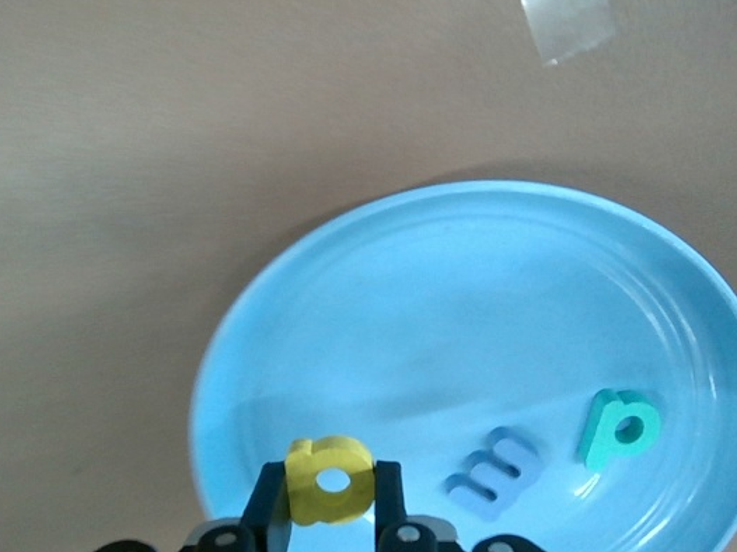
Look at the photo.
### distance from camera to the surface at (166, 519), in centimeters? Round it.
23

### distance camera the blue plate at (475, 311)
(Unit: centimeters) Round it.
19

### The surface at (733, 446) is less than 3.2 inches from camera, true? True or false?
False

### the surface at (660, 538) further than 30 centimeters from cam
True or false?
False

